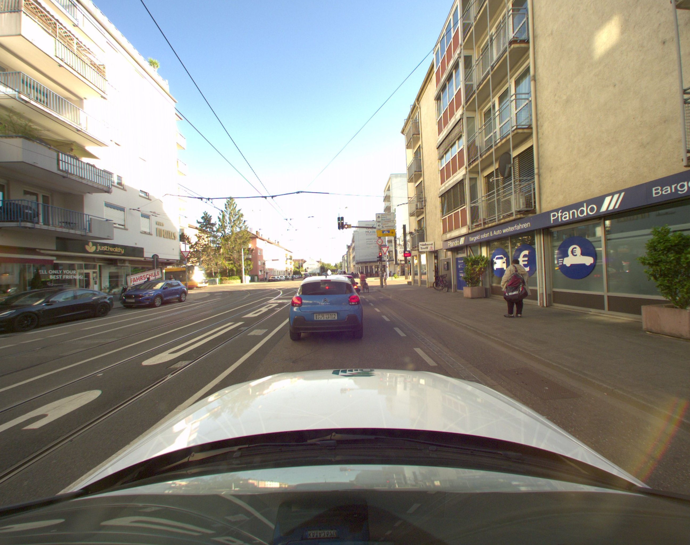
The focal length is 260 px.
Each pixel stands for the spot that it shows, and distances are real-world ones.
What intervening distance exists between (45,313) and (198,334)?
7.97 metres

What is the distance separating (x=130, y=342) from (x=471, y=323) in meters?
8.48

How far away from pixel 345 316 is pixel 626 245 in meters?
6.71

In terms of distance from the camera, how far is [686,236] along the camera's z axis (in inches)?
188

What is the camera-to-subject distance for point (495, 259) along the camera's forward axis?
10917mm

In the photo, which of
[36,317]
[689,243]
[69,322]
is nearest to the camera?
[689,243]

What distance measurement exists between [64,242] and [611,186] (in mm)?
23305

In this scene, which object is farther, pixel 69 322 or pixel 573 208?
pixel 69 322

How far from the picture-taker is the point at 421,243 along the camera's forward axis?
58.5ft

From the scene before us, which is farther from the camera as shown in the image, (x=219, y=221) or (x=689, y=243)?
(x=219, y=221)

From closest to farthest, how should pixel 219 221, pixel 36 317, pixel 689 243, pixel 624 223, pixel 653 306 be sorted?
pixel 689 243 → pixel 653 306 → pixel 624 223 → pixel 36 317 → pixel 219 221

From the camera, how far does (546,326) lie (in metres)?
5.74

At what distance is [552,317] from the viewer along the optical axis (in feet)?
21.6

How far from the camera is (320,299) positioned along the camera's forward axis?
5.72m

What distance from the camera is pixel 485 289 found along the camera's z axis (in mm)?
11314

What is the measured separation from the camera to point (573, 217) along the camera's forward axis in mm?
6613

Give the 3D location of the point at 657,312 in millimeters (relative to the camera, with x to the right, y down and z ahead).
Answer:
(5524, 726, 4632)

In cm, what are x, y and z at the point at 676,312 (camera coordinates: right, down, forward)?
(554, 70, 438)

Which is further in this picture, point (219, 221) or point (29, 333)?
point (219, 221)

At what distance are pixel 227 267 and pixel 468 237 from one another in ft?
197

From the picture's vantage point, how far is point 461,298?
11429 mm

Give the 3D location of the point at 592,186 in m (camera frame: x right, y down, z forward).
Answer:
(6.21, -2.12, 6.59)

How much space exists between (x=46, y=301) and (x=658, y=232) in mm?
19514
